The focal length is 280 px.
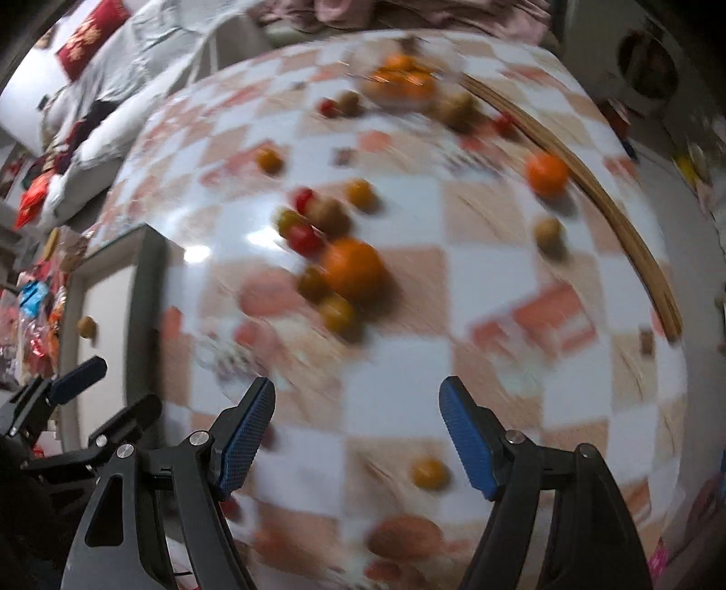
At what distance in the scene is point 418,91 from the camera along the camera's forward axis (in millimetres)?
199

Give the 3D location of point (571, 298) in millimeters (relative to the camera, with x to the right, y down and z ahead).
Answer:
(157, -8, 159)

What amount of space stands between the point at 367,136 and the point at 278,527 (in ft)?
1.115

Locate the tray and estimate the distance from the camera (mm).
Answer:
(145, 282), 213 mm

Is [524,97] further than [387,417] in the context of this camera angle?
Yes

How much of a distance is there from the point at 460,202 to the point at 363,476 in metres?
0.208

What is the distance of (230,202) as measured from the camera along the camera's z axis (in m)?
0.236

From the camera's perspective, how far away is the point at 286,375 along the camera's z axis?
18.5cm

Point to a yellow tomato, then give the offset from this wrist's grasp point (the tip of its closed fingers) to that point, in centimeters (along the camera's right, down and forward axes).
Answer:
(429, 473), offset (4.1, 5.7, 0.7)

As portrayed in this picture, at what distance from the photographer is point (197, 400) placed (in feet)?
0.634

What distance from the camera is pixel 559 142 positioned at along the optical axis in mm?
178

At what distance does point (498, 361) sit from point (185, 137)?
0.472m

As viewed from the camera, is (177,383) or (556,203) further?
(177,383)

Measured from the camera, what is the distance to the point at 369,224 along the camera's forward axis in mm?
201

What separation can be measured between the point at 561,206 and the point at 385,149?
16.1 cm

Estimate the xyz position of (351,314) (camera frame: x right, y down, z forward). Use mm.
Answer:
(-3, 3, 171)

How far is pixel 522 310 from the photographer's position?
0.542 ft

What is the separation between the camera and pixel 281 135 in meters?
0.249

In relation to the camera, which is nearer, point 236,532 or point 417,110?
point 236,532
